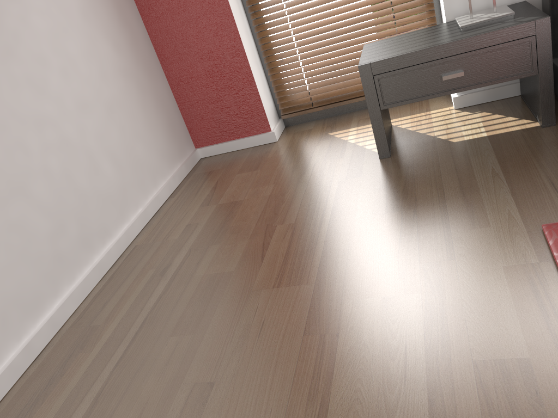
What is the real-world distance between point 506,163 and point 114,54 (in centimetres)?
181

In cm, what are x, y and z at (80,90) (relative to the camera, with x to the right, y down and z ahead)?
(-84, -51, 205)

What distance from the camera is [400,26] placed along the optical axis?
253 centimetres

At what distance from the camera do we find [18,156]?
169cm

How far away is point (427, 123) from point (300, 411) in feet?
5.44

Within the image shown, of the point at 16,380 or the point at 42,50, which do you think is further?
the point at 42,50

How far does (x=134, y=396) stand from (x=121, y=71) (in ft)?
5.31

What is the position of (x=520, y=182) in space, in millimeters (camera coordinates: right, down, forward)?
(819, -91, 1637)

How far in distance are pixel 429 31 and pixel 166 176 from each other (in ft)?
4.81

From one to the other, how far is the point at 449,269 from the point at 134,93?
1772 millimetres

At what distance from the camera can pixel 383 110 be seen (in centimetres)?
218

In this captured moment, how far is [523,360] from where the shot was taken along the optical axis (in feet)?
3.39

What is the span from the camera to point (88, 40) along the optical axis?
84.6 inches

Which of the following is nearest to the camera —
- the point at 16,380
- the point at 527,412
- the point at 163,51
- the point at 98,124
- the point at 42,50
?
the point at 527,412

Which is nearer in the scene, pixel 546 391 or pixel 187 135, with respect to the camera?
pixel 546 391

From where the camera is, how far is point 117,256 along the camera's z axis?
6.79 ft

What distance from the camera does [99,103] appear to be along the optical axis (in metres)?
2.16

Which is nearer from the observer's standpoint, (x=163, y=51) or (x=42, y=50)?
(x=42, y=50)

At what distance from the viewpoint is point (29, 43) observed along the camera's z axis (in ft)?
5.98

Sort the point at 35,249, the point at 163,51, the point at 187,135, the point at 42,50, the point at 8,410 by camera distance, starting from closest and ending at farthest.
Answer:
the point at 8,410, the point at 35,249, the point at 42,50, the point at 163,51, the point at 187,135

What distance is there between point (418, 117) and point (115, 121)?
1.48m

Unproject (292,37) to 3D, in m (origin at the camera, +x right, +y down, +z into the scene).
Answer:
(0.08, -0.95, 2.67)

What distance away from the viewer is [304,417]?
108 cm
